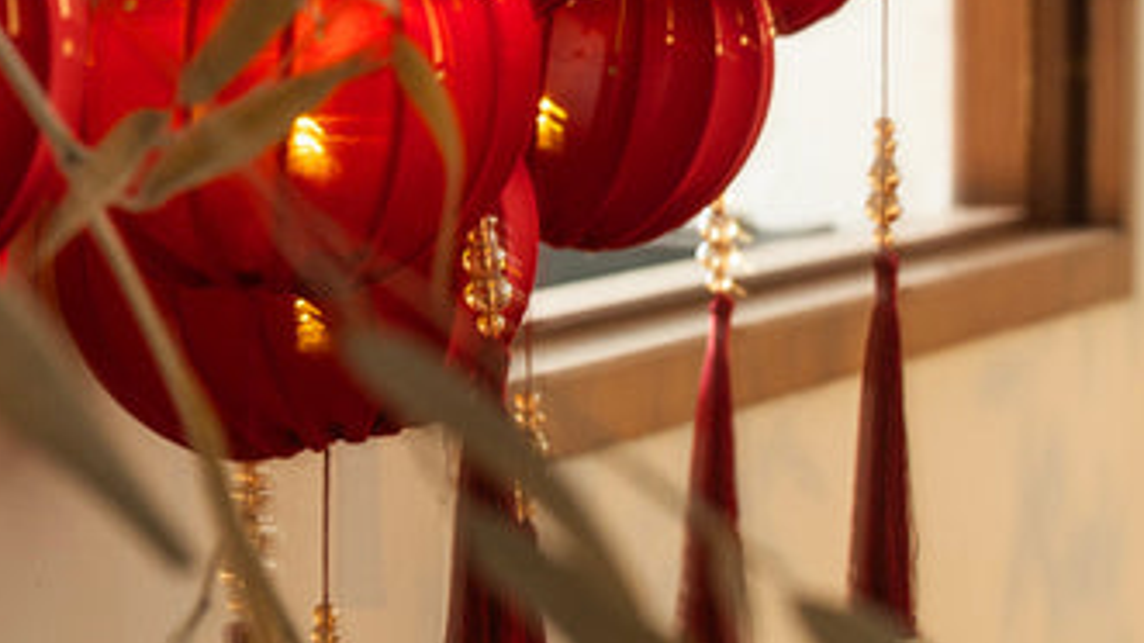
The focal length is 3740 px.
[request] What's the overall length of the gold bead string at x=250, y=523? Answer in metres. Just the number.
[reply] 0.06
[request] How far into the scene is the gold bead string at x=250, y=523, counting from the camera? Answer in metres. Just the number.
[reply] 1.34
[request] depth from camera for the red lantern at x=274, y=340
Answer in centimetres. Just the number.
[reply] 122
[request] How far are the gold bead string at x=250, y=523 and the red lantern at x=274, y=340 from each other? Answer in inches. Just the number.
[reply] 6
